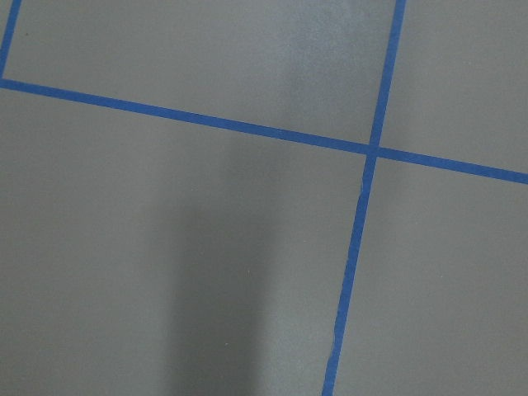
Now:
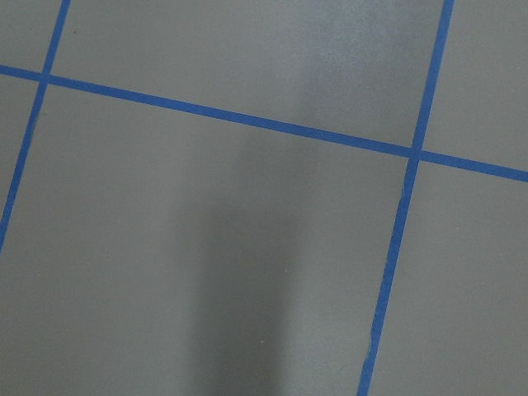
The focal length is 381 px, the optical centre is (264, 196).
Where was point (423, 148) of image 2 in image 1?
[380, 145]
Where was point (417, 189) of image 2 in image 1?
[376, 185]
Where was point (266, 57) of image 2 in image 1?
[222, 57]
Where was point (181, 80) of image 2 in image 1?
[137, 81]
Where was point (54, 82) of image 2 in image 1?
[5, 86]
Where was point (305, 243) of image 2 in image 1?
[267, 243]
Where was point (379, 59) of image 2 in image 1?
[334, 57]
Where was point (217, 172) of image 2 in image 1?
[176, 173]
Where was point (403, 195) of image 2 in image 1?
[362, 191]
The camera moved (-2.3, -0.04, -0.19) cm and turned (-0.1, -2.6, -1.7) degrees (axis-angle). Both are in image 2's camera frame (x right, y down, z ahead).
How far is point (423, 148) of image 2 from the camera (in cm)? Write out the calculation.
Match in image 1: (380, 145)
Lens distortion: small
Without the rotation = (380, 145) rotated by (0.1, 2.6, 1.7) degrees = (401, 147)
Parallax in x = 401 - 423 = -22 px
Pixels from centre = 401 - 264 = 137 px
Depth = (focal length * move right - pixels from centre * move ahead) / parallax = (381 * (-2.3) - 137 * (-0.19)) / (-22) = (-876.3 - (-26.03)) / (-22) = -850.27 / (-22) = 38.6 cm
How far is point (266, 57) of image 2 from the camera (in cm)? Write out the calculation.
Match in image 1: (222, 57)
Lens distortion: small
Without the rotation = (222, 57) rotated by (0.1, 2.6, 1.7) degrees = (244, 56)
Parallax in x = 244 - 266 = -22 px
Pixels from centre = 244 - 264 = -20 px
Depth = (focal length * move right - pixels from centre * move ahead) / parallax = (381 * (-2.3) - (-20) * (-0.19)) / (-22) = (-876.3 - 3.8) / (-22) = -880.1 / (-22) = 40.0 cm
